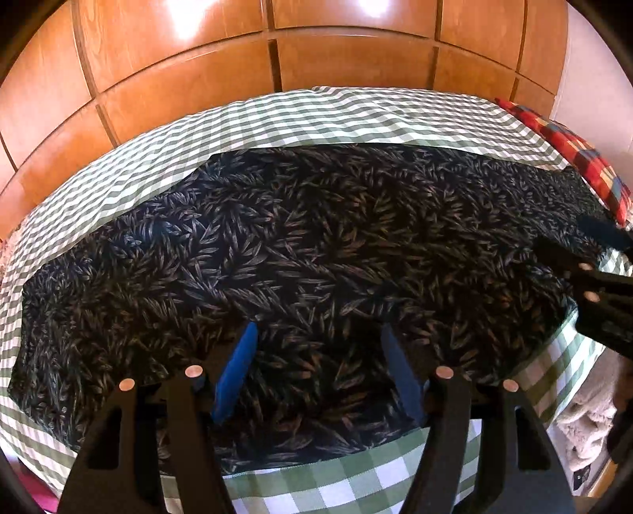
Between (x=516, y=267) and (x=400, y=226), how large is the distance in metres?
0.094

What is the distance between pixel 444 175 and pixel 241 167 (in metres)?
0.176

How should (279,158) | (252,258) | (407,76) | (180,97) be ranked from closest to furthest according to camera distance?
(252,258) → (279,158) → (180,97) → (407,76)

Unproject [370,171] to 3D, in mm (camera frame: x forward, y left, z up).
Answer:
(180, -43, 74)

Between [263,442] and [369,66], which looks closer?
[263,442]

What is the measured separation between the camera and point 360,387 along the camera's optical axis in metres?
0.096

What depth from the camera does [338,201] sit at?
0.168 m

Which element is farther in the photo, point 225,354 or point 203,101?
point 203,101

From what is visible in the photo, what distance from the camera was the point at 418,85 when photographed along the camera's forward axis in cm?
44.1

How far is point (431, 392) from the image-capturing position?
0.222 ft

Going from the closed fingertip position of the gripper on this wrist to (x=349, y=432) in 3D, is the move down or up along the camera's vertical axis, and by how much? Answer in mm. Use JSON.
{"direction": "down", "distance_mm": 33}

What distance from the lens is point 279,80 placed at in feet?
1.270

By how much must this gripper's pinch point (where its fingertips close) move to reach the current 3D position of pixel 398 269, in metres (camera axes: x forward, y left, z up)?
(0.005, -0.048, 0.032)

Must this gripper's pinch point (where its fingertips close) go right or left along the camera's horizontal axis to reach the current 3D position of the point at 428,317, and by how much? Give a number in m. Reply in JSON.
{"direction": "right", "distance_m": 0.059}

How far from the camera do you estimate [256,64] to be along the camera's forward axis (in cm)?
34.5

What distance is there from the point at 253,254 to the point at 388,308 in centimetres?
8.6

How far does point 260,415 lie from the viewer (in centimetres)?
8.7

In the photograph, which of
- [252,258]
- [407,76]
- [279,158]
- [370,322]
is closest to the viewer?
[370,322]

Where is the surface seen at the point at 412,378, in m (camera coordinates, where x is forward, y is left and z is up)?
(0.073, -0.033, -0.039)

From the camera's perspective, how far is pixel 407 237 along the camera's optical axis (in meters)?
0.149

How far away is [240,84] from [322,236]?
0.435m

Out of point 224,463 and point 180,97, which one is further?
point 180,97

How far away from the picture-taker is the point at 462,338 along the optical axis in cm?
10.6

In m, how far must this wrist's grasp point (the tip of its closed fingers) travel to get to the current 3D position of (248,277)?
0.049

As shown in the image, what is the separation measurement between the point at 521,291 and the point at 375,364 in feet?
0.376

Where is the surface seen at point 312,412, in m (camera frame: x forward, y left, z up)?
(0.088, 0.002, -0.062)

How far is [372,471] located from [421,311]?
87mm
